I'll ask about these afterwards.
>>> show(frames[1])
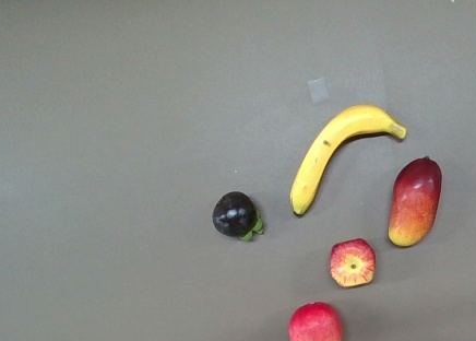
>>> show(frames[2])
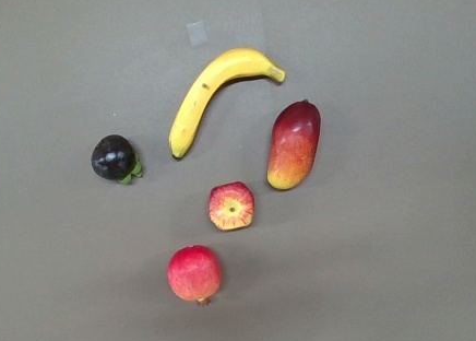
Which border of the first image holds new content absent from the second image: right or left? Left.
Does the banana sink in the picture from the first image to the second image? No.
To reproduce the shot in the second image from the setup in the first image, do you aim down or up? Down.
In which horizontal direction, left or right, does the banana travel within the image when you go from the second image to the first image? Right.
